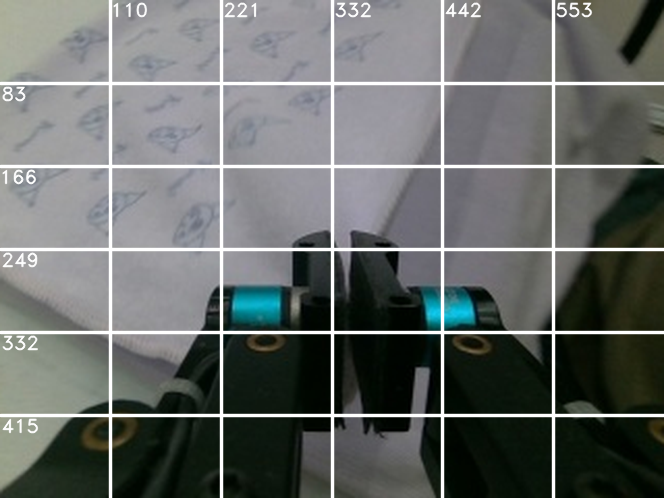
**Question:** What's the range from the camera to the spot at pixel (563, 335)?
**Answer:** The camera is 29.3 centimetres from the spot at pixel (563, 335).

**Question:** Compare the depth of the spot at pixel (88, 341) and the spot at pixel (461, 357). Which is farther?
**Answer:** The spot at pixel (88, 341), I'd say.

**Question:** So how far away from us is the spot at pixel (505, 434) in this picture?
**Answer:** The camera is 5.5 centimetres from the spot at pixel (505, 434).

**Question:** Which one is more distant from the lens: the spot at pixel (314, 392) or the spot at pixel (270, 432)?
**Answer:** The spot at pixel (314, 392).

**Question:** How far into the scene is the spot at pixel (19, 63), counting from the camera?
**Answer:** I'd estimate 29.6 centimetres.

